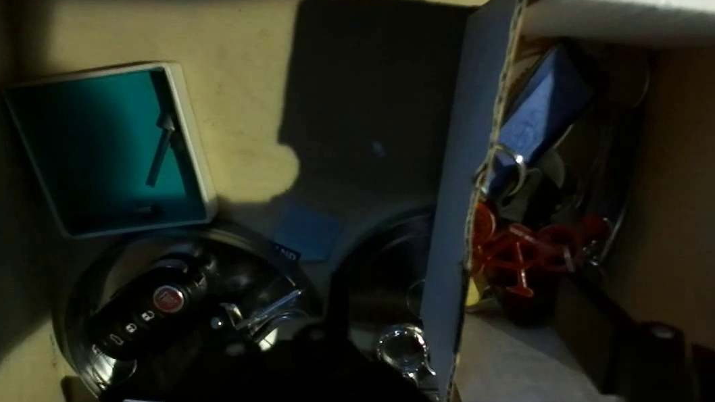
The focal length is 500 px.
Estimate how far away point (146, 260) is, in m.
0.249
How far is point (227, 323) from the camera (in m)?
0.245
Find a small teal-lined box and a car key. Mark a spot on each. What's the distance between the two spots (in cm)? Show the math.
Small teal-lined box: pixel (111, 151), depth: about 22.4 cm
Car key: pixel (157, 307), depth: about 24.3 cm
Gap in the image plane: about 7.4 cm
Depth gap = 24.3 - 22.4 = 1.9 cm
Distance = sqrt(gap in the image plane^2 + depth gap^2) = sqrt(7.4^2 + 1.9^2) = 7.6 cm
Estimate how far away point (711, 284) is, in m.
0.170
